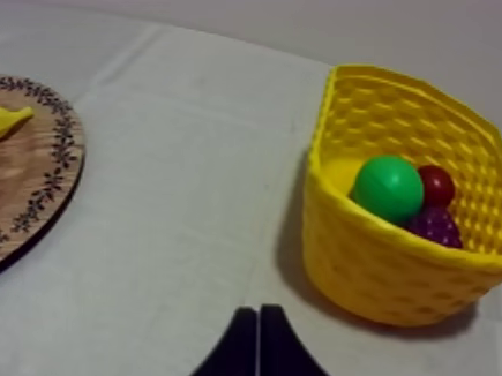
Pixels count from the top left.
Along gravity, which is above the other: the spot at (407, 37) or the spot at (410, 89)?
The spot at (410, 89)

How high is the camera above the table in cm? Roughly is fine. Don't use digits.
Twenty-six centimetres

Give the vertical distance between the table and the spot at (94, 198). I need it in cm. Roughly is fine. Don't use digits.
Zero centimetres

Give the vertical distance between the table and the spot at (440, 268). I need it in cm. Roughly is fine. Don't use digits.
Nine centimetres

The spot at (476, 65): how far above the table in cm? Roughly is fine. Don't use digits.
Eight centimetres

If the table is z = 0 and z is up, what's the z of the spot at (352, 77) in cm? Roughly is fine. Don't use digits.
Ten centimetres

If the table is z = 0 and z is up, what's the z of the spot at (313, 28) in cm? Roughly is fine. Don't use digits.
Four centimetres

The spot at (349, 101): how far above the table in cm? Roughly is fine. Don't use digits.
Seven centimetres

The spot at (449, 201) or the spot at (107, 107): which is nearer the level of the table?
The spot at (107, 107)

